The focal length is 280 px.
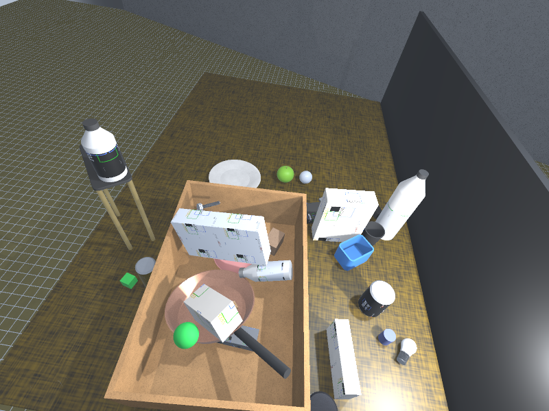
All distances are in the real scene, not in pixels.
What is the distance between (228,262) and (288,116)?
0.96 metres

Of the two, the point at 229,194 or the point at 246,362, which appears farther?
the point at 229,194

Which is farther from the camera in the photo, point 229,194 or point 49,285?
point 49,285

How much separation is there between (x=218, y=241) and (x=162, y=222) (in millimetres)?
360

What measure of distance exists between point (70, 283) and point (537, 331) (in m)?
1.16

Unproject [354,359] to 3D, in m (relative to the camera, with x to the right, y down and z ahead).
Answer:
(0.199, 0.383, 0.692)

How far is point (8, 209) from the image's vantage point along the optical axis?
1.86m

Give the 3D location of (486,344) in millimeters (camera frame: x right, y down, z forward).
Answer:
(497, 327, 651)

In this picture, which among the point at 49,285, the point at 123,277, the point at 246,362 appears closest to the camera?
the point at 246,362

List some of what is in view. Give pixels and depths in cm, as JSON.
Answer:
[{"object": "bottle", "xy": [402, 204], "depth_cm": 91.4}, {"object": "plate", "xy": [235, 174], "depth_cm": 120.2}, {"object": "cup", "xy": [373, 231], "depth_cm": 103.3}, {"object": "can", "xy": [376, 299], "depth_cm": 78.5}]

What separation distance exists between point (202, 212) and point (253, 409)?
459 millimetres

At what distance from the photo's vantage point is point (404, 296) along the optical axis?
91.7cm

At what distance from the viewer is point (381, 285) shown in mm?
813

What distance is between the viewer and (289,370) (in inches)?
22.89

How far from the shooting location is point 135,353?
2.060ft

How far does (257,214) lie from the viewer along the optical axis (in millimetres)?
1017

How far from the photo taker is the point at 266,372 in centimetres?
73.2

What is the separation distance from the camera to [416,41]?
1.38m
